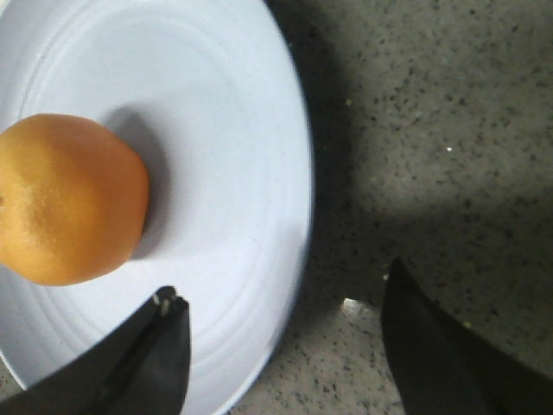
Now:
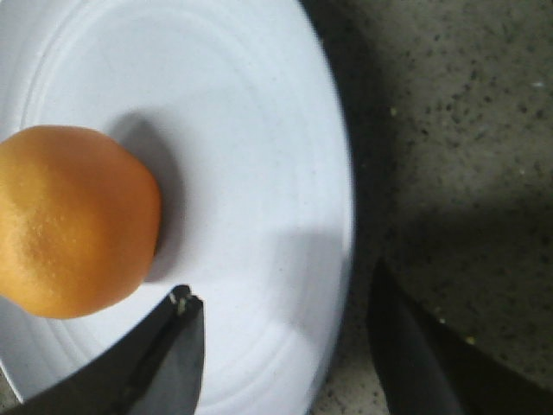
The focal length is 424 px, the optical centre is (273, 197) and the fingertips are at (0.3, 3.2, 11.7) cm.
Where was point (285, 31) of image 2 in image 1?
[259, 35]
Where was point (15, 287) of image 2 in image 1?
[18, 251]
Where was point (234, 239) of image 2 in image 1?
[214, 215]
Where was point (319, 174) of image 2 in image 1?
[287, 154]
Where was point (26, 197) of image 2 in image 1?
[32, 171]
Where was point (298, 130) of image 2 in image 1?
[270, 118]
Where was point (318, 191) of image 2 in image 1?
[287, 170]
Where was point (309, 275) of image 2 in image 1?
[279, 242]
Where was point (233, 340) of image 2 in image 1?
[213, 305]
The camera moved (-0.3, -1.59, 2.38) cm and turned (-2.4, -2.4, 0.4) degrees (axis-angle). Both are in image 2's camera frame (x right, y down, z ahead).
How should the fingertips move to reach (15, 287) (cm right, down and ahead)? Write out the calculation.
Match in image 1: (18, 251)
Lens distortion: small
Without the rotation = (18, 251) rotated by (2.4, 2.4, -0.4) degrees = (43, 234)
Disparity in y = 234 - 287 = -53 px
Pixels from centre = 234 - 197 = 37 px
Depth = (focal length * move down - pixels from centre * move ahead) / disparity = (424 * (-1.59) - 37 * 2.38) / (-53) = (-674.16 - 88.06) / (-53) = -762.22 / (-53) = 14.4 cm
Right of the camera = (x - centre x) * depth / focal length = (15 - 273) * 14.4 / 424 = -8.8 cm
Down from the camera = (y - centre y) * depth / focal length = (287 - 197) * 14.4 / 424 = 3.1 cm
Offset = (right, down, depth) - fingertips = (-8.8, 3.1, 14.4) - (0.3, 3.2, 11.7) = (-9.1, -0.1, 2.7) cm
Is that point where the fingertips would close? no
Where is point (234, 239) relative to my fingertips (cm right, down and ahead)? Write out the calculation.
Match in image 1: (214, 215)
Lens distortion: small
Without the rotation = (214, 215) rotated by (2.4, 2.4, -0.4) degrees = (232, 198)
Disparity in y = 198 - 239 = -41 px
Pixels from centre = 198 - 197 = 1 px
Depth = (focal length * move down - pixels from centre * move ahead) / disparity = (424 * (-1.59) - 1 * 2.38) / (-41) = (-674.16 - 2.38) / (-41) = -676.54 / (-41) = 16.5 cm
Right of the camera = (x - centre x) * depth / focal length = (234 - 273) * 16.5 / 424 = -1.5 cm
Down from the camera = (y - centre y) * depth / focal length = (239 - 197) * 16.5 / 424 = 1.6 cm
Offset = (right, down, depth) - fingertips = (-1.5, 1.6, 16.5) - (0.3, 3.2, 11.7) = (-1.8, -1.6, 4.8) cm
Is that point where the fingertips would close? no
